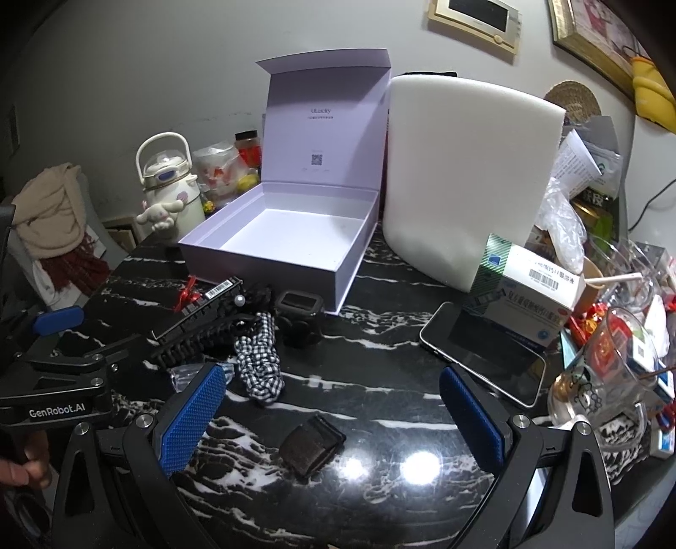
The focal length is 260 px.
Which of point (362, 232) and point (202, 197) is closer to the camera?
point (362, 232)

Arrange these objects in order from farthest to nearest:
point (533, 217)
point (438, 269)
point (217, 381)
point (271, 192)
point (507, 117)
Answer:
point (271, 192) > point (438, 269) > point (533, 217) > point (507, 117) > point (217, 381)

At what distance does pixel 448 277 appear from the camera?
30.7cm

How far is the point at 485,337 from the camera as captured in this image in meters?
0.239

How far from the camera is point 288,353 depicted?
244mm

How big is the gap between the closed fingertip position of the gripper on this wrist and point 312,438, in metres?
0.062

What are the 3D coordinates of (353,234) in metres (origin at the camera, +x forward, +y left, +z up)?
(0.400, -0.032, 0.084)

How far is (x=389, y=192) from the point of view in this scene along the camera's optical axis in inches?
14.17

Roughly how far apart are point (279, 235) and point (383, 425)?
1.045 feet

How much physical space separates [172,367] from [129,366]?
4.73 inches

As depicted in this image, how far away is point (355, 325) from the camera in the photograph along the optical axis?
0.882 feet

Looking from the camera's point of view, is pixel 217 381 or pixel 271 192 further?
pixel 271 192

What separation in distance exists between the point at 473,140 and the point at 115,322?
490mm

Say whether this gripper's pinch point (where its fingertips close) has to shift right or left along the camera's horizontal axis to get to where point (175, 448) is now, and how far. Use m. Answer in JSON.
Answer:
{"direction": "left", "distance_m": 0.051}

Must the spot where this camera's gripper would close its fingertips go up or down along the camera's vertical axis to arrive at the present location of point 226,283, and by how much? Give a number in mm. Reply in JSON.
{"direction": "up", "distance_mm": 42}

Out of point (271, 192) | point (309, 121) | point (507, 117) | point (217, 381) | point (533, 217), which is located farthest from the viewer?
point (271, 192)

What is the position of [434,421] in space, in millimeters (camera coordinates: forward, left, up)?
(186, -85, -112)

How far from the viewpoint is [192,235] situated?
32.1 centimetres

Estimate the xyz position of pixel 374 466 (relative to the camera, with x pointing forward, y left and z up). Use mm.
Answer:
(162, -31, -135)

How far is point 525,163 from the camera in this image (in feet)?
0.567

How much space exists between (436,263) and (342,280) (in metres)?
0.128

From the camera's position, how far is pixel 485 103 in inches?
6.54

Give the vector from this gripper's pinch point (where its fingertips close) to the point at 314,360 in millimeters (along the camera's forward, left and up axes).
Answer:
(109, 18, -31)

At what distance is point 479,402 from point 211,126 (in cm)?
81.0

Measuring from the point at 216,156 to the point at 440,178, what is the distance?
1.392 ft

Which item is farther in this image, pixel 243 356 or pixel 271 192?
pixel 271 192

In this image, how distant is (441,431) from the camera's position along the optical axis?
17.9 cm
